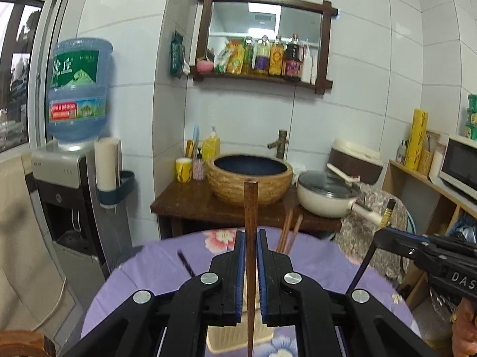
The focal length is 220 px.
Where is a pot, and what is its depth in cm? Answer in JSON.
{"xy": [324, 194], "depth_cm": 79.9}
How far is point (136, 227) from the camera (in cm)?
94.1
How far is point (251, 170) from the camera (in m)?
1.108
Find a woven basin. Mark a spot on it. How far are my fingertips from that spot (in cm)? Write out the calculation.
Where the fingertips would meet: pixel (251, 236), depth ≈ 13.1 cm
Woven basin: pixel (251, 166), depth ≈ 111.5 cm
Ahead = object depth - fingertip depth = 111.5 - 13.1 = 98.4 cm
Right of the fingertips ≈ -0.1 cm
Down from the fingertips ≈ -10.6 cm
Straight-line distance = √(ahead² + right² + down²) = √(98.4² + (-0.1)² + (-10.6)²) = 99.0 cm
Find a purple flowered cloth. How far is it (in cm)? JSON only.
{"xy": [156, 270], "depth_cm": 48.3}
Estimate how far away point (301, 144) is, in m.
1.201
